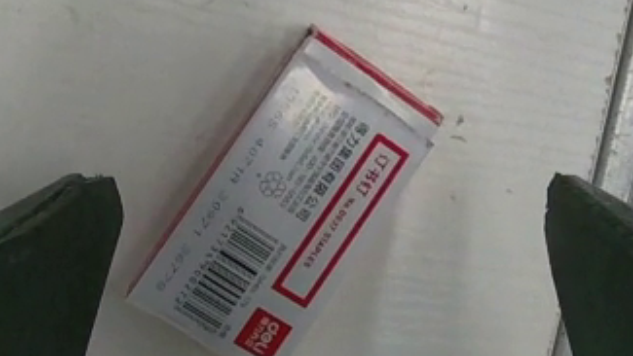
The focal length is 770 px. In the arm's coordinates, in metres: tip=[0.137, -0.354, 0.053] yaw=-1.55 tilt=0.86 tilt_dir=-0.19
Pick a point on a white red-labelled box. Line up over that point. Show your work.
White red-labelled box: pixel (242, 273)
Where the gripper would land: (302, 177)
Offset right in the picture ≈ -0.013 m
Offset up in the picture ≈ -0.021 m
Picture right, in the arm's axes = (cos(yaw), sin(yaw)) = (cos(-1.55), sin(-1.55)) = (0.021, -1.000)
Picture up, in the arm's axes = (-sin(yaw), cos(yaw)) = (1.000, 0.021)
Move = offset right * picture right + offset up * picture up = -0.013 * (0.021, -1.000) + (-0.021) * (1.000, 0.021) = (-0.021, 0.013) m
Goal = tip + move = (0.137, -0.354) + (-0.021, 0.013) = (0.116, -0.341) m
Distance to move = sqrt((-0.021)^2 + 0.013^2) = 0.025 m
Lined up before moving (within 0.02 m)? 0.025 >= 0.02, so no
